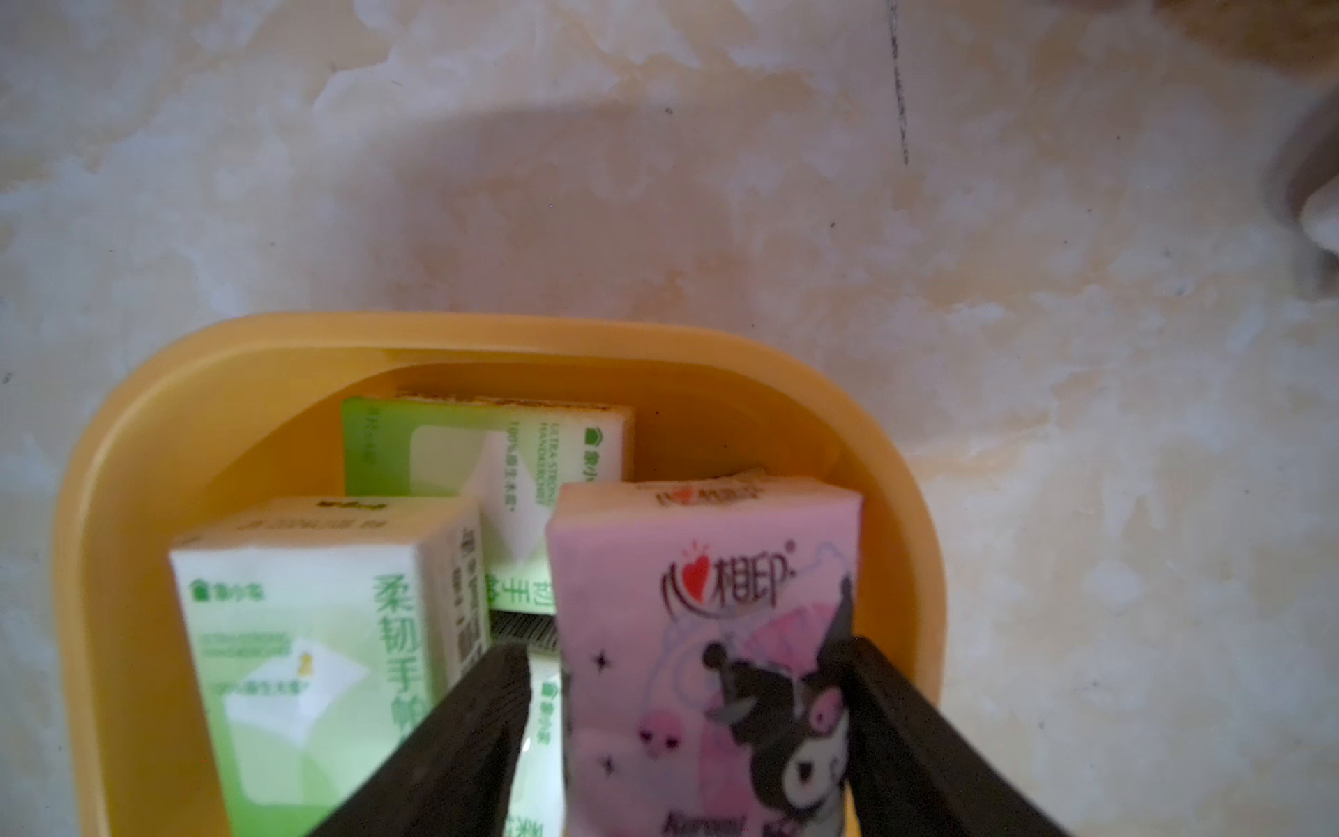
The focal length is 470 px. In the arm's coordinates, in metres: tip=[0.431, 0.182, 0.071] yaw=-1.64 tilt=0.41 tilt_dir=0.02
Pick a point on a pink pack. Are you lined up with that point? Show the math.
Pink pack: pixel (696, 578)
Spot straight below the gripper: (674, 681)
Gap right in the image ~ 0.004 m
Gap up in the image ~ 0.026 m
Image right, in the arm's axes = (cos(yaw), sin(yaw)) = (cos(-1.64), sin(-1.64)) = (-0.069, -0.998)
Image up, in the arm's axes = (-sin(yaw), cos(yaw)) = (0.998, -0.069)
Move = gap right * image right + gap up * image up = 0.004 * (-0.069, -0.998) + 0.026 * (0.998, -0.069) = (0.026, -0.006) m
New position = tip + move = (0.431, 0.182) + (0.026, -0.006) = (0.457, 0.176) m
Length of the move = sqrt(0.026**2 + (-0.006)**2) = 0.027 m
Lined up (within 0.02 m)? 0.027 >= 0.02, so no
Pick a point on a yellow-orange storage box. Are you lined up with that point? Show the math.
Yellow-orange storage box: pixel (130, 450)
Spot straight below the gripper: (674, 681)
Gap right in the image ~ -0.106 m
Gap up in the image ~ 0.043 m
Image right, in the arm's axes = (cos(yaw), sin(yaw)) = (cos(-1.64), sin(-1.64)) = (-0.069, -0.998)
Image up, in the arm's axes = (-sin(yaw), cos(yaw)) = (0.998, -0.069)
Move = gap right * image right + gap up * image up = -0.106 * (-0.069, -0.998) + 0.043 * (0.998, -0.069) = (0.050, 0.103) m
New position = tip + move = (0.431, 0.182) + (0.050, 0.103) = (0.481, 0.285) m
Length of the move = sqrt(0.050**2 + 0.103**2) = 0.114 m
Lined up (within 0.02 m)? 0.114 >= 0.02, so no
